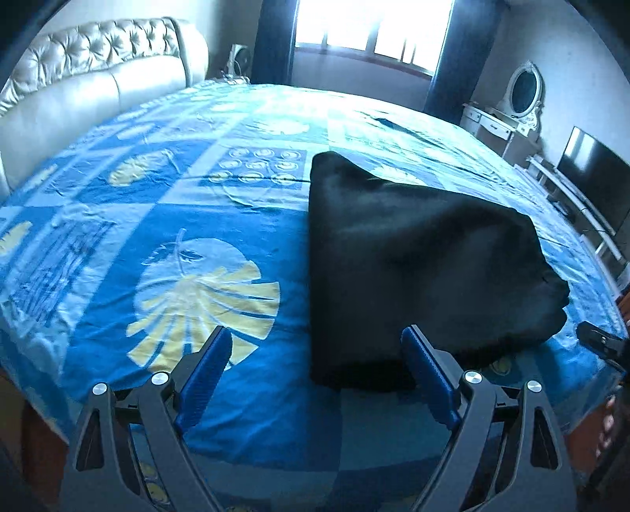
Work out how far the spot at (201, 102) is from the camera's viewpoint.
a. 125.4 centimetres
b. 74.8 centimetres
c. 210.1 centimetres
b. 74.8 centimetres
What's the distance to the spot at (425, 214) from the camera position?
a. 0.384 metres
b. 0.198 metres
b. 0.198 metres
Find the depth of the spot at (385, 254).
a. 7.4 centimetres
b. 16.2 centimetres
b. 16.2 centimetres
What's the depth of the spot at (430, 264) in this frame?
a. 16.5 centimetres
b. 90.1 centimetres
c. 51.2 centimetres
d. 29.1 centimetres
a. 16.5 centimetres
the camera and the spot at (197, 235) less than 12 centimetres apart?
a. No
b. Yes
a. No
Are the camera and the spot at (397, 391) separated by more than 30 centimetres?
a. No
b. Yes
a. No
